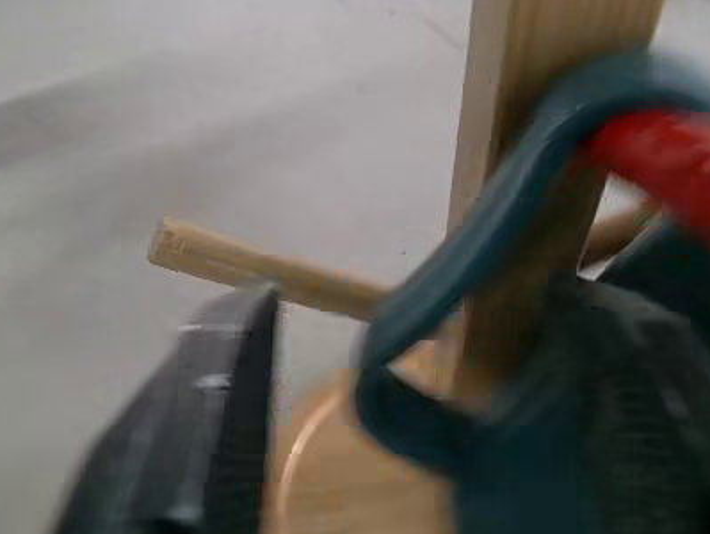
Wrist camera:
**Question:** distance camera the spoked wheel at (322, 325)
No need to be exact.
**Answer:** No spoked wheel in view

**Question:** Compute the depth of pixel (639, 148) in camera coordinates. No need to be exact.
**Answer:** 9cm

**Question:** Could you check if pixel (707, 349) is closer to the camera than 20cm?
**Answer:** Yep

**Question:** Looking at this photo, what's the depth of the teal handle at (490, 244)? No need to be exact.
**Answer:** 10cm

